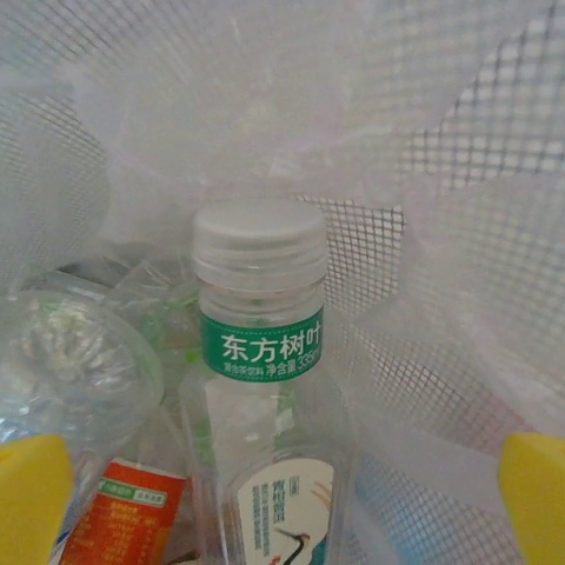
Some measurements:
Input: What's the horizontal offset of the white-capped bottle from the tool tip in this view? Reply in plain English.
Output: Best guess: 0.5 cm to the left.
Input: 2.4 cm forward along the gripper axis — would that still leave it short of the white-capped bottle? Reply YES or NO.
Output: YES
